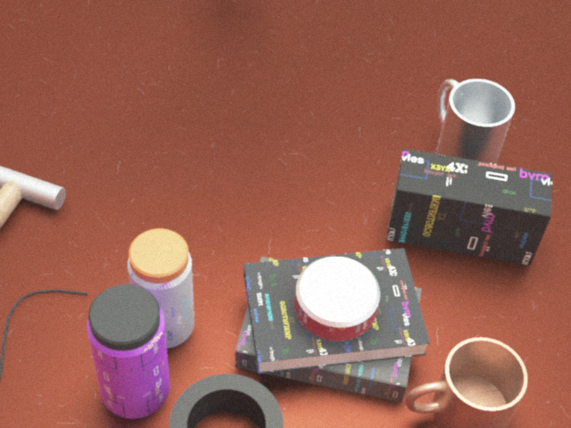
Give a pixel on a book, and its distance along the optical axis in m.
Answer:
[310,350], 1.004 m

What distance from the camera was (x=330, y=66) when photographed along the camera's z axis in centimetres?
133.6

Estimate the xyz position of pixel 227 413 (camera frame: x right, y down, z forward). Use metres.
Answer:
(-0.059, 0.203, 1.022)

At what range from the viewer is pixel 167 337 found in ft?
3.413

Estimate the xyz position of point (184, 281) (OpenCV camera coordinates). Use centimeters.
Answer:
(-9.9, 6.6, 97.9)

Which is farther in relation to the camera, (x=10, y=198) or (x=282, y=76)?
(x=282, y=76)

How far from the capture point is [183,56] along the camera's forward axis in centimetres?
133.4

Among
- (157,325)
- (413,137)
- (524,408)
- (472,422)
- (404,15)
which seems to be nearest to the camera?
(157,325)

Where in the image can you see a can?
[336,299]

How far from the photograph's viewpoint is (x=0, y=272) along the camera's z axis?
1.112 m

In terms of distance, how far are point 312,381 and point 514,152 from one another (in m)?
0.420

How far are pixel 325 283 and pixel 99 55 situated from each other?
20.08 inches

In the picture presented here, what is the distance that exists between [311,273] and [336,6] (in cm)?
52.8

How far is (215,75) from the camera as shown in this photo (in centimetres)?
131.5

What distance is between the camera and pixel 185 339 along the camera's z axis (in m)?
1.062

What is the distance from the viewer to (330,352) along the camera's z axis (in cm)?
100.3

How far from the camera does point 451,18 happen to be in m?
1.406

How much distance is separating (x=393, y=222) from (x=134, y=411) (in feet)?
1.177

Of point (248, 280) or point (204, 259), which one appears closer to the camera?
point (248, 280)
